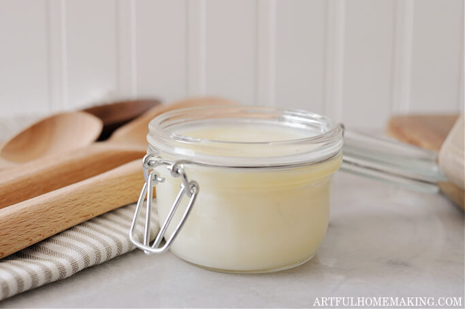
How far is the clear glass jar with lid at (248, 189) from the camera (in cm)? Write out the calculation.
Edge pixels: (143, 162), (342, 162)
True size ≈ 8.7 cm
Size in pixels = 342 - 143 = 199 px
Focal length ≈ 1100 px
Depth = focal length · true size / size in pixels = 1100 · 8.7 / 199 = 48.1 cm
